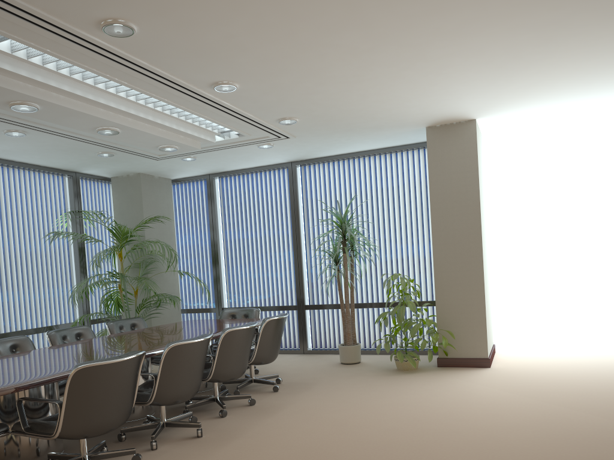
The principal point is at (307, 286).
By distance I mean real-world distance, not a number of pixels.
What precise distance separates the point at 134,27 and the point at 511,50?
9.61 feet

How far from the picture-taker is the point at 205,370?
5378 millimetres

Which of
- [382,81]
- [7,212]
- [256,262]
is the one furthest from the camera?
[256,262]

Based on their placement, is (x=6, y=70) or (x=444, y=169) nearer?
(x=6, y=70)

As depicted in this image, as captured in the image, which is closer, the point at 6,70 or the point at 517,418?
the point at 6,70

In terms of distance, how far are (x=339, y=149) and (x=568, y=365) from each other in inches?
164

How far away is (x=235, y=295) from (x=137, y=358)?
5.20 meters

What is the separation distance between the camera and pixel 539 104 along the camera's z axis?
19.5 feet

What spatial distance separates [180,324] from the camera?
6.72 m

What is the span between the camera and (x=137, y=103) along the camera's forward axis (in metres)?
5.04

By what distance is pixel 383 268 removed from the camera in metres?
7.94

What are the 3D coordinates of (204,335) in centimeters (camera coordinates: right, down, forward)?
(-88, 43, 454)

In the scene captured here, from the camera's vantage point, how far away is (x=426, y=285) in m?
7.75

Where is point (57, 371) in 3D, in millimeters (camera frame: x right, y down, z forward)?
(-1802, 615, 3825)

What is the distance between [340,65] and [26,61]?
7.91 feet

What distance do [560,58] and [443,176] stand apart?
85.2 inches

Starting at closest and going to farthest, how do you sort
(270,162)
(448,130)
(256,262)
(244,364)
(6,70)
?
(6,70), (244,364), (448,130), (270,162), (256,262)

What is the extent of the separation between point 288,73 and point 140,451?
3.36m

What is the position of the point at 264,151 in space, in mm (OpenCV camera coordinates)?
(-596, -1896, 7455)

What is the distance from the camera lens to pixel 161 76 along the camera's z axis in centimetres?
437

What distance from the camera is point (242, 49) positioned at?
13.0 feet

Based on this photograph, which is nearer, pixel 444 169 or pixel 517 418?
pixel 517 418

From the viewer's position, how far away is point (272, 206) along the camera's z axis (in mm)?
8626
